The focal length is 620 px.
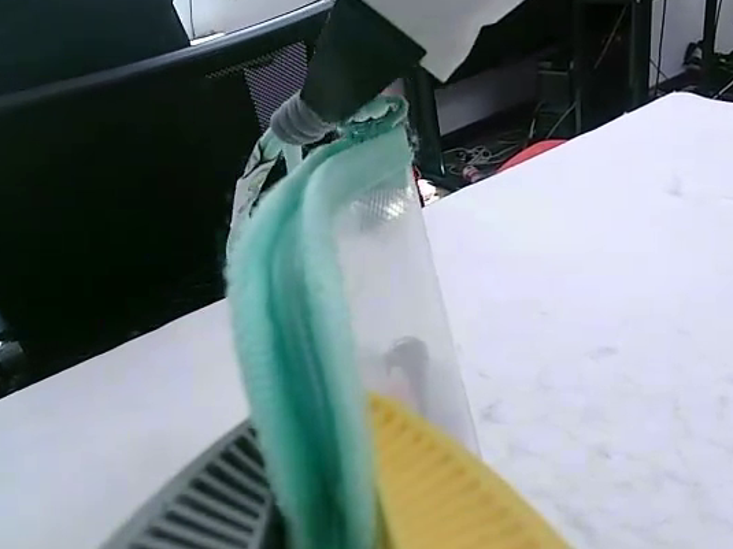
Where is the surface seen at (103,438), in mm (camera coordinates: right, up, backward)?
(-164, -102, -388)

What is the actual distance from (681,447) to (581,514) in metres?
0.06

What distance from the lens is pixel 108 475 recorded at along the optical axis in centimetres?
36.2

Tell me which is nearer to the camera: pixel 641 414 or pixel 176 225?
pixel 641 414

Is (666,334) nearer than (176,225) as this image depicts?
Yes

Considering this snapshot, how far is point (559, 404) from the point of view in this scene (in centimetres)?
34.0

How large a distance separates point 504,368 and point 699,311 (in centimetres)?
12.6

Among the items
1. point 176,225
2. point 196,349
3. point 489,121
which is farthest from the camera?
point 489,121

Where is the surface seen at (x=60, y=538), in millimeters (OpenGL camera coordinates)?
(-162, -141, -331)

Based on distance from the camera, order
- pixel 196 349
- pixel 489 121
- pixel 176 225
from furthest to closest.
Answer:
pixel 489 121 > pixel 176 225 > pixel 196 349

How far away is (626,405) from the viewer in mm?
329

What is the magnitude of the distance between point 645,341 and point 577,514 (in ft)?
0.42

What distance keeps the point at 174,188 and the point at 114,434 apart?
0.38 m

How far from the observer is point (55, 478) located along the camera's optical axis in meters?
0.37

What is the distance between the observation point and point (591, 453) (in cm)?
30.9

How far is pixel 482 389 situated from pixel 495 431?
34mm

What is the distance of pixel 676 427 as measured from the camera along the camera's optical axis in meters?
0.31

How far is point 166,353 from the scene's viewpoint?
44.8 centimetres

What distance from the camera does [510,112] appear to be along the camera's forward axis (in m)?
2.61

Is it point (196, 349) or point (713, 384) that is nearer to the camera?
point (713, 384)

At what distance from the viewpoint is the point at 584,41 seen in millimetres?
2205

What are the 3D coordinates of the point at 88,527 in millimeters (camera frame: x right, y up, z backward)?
(-149, -136, -334)

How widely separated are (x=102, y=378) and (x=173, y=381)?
0.193 feet
